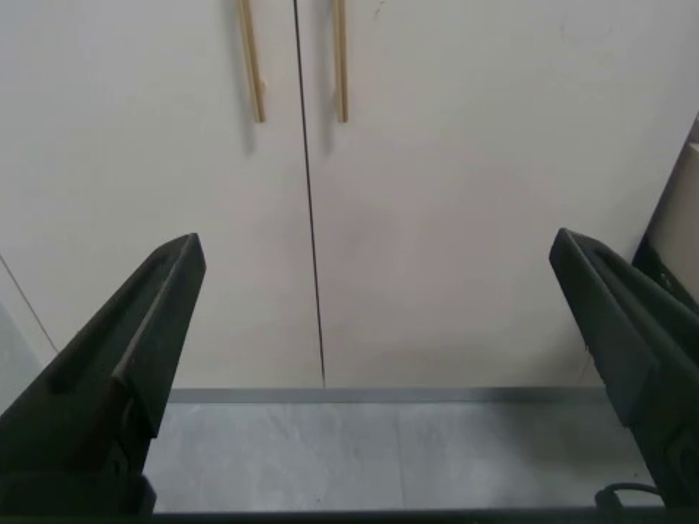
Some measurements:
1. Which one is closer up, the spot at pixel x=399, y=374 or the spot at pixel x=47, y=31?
Of the two, the spot at pixel x=399, y=374 and the spot at pixel x=47, y=31, the one nearest the camera is the spot at pixel x=47, y=31.
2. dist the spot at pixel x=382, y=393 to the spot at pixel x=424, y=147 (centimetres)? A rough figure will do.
Straight-line distance, the spot at pixel x=382, y=393 to the spot at pixel x=424, y=147: 49 cm.
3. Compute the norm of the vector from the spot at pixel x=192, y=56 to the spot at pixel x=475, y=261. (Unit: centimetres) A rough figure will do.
The 3D distance between the spot at pixel x=192, y=56 and the spot at pixel x=475, y=261 comes to 40 cm.
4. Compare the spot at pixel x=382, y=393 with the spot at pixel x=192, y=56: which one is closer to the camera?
Of the spot at pixel x=382, y=393 and the spot at pixel x=192, y=56, the shallower in depth is the spot at pixel x=192, y=56.
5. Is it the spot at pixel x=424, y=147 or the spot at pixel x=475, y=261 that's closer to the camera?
Looking at the spot at pixel x=424, y=147 and the spot at pixel x=475, y=261, what sits nearer the lens is the spot at pixel x=424, y=147.
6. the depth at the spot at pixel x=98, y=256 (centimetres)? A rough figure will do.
The estimated depth of the spot at pixel x=98, y=256 from the camera is 61 cm.
